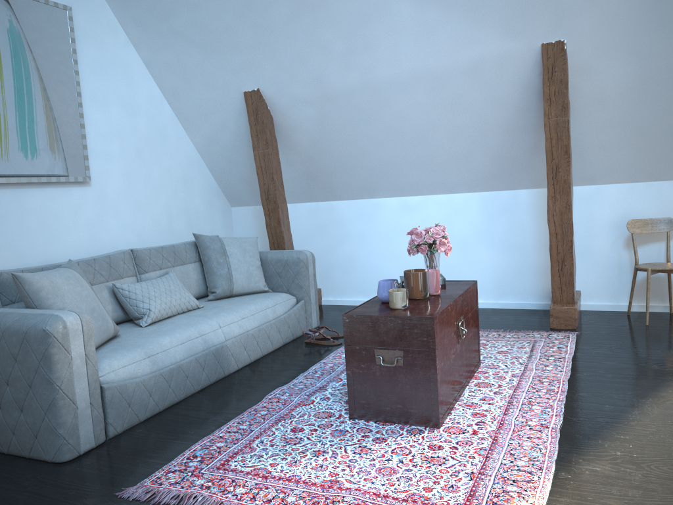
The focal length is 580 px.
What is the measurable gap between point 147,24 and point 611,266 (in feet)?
12.9

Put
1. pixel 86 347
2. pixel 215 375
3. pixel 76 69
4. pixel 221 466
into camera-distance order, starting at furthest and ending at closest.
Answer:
pixel 76 69 → pixel 215 375 → pixel 86 347 → pixel 221 466

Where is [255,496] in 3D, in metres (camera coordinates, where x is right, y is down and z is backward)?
(-0.28, 0.85, -2.03)

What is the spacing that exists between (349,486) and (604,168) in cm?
321

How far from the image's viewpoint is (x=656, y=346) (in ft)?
11.3

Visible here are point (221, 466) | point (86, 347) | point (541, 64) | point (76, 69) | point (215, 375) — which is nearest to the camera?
point (221, 466)

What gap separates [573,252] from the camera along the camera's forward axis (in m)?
3.96

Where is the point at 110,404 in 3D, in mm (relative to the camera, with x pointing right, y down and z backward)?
(-1016, 685, -2623)

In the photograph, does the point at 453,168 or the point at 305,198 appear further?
the point at 305,198

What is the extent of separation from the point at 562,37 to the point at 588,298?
6.44ft

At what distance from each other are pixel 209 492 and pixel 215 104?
11.3ft

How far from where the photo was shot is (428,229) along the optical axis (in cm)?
311

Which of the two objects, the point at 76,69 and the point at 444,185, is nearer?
the point at 76,69

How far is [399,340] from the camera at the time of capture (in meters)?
2.52

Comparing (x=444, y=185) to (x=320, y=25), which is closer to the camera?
(x=320, y=25)

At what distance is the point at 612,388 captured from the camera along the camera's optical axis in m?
2.83

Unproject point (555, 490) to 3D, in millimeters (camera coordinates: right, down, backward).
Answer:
(730, 793, -1946)

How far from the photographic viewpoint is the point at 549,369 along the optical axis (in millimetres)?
3152

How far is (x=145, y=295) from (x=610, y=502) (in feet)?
8.54

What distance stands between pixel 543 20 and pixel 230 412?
2.91 meters

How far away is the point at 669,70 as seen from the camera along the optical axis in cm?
357

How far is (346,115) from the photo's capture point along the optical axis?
449 centimetres

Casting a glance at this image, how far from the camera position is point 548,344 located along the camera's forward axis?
3.58 m
